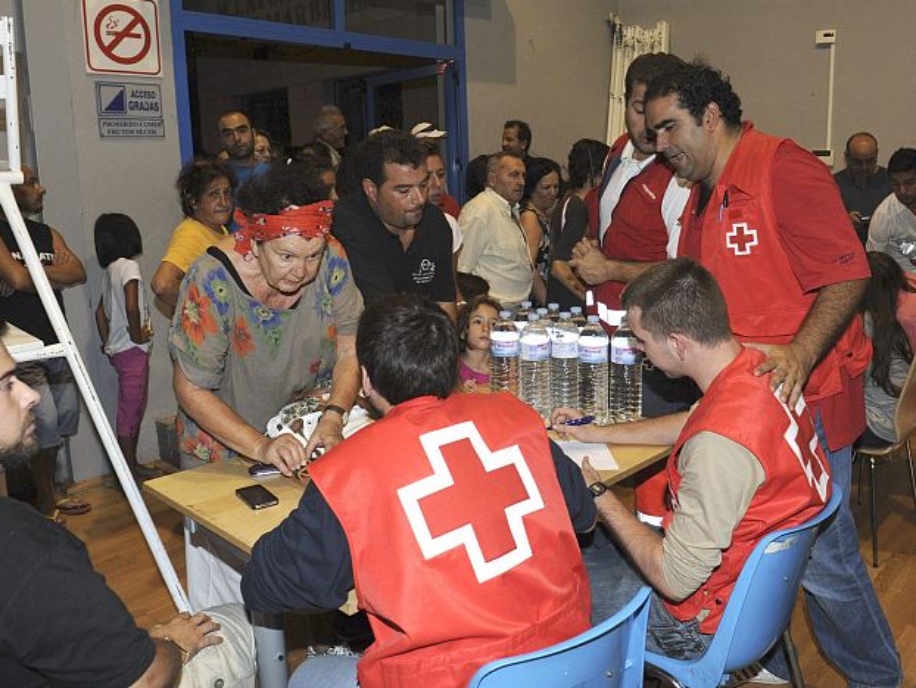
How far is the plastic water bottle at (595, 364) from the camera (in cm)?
275.8
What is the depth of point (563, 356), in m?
2.822
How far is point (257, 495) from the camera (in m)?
1.978
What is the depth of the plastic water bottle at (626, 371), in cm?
275.8
